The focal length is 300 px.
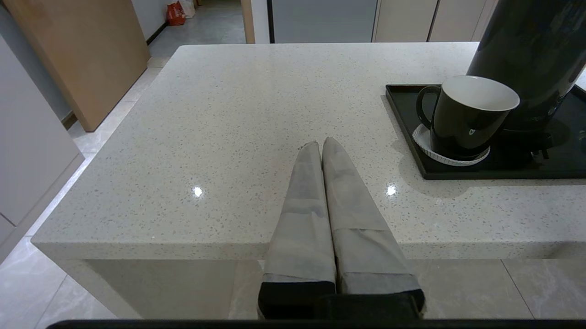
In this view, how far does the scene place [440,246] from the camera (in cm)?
34.7

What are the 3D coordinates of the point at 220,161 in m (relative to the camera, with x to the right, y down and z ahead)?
(-0.114, -0.011, 0.448)

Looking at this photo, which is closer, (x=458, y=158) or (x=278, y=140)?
(x=458, y=158)

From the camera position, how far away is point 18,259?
1.348 m

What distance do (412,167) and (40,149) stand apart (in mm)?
1846

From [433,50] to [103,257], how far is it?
80.7cm

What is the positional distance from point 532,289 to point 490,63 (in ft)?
3.736

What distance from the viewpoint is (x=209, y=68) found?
687 mm

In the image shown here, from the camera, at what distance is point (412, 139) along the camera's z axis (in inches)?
18.44

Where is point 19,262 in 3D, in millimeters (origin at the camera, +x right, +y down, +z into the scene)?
(-1263, 432, 1337)

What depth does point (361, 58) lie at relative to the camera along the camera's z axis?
2.361 feet

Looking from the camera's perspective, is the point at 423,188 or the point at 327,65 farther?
the point at 327,65

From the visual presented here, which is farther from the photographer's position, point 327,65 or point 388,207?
point 327,65

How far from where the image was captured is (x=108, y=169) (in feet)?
1.441

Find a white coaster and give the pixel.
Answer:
[428,150]

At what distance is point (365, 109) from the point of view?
1.817 feet

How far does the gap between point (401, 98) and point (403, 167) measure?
193 millimetres

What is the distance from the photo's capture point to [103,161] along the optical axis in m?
0.450
